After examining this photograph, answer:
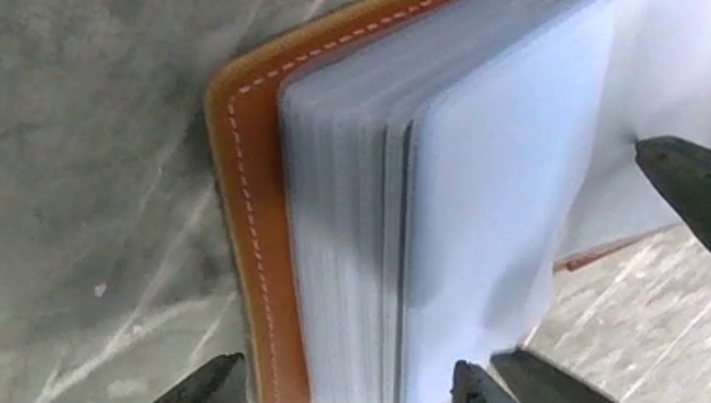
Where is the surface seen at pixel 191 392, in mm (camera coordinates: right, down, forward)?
(-25, 29, 120)

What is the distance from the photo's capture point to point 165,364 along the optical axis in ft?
0.54

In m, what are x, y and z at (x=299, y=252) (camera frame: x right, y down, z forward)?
(-0.011, 0.010, 0.157)

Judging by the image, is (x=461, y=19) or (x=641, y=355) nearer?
(x=461, y=19)

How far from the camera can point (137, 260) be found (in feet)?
0.48

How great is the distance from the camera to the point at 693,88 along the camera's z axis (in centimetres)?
21.1

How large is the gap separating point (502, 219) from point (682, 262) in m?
0.17

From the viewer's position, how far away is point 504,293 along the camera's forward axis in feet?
0.61

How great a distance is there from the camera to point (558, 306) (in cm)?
26.3

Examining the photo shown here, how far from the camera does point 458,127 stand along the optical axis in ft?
0.45

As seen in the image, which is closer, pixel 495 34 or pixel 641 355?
pixel 495 34

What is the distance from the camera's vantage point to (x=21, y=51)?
112 millimetres

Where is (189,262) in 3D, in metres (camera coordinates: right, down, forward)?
(-0.031, 0.012, 0.153)

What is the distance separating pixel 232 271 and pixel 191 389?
0.04 m

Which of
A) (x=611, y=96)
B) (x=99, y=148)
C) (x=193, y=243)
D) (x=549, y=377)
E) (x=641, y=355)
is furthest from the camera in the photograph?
(x=641, y=355)

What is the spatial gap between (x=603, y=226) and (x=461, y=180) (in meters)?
0.10

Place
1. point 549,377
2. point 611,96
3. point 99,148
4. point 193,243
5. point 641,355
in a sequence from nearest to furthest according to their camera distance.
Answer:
point 99,148 → point 193,243 → point 549,377 → point 611,96 → point 641,355

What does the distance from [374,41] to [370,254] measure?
38 mm

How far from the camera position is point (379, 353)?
168 mm

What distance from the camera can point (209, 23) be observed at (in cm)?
12.7

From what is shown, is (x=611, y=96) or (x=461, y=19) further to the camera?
(x=611, y=96)

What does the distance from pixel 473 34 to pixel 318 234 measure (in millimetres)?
45

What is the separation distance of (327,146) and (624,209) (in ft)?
0.41
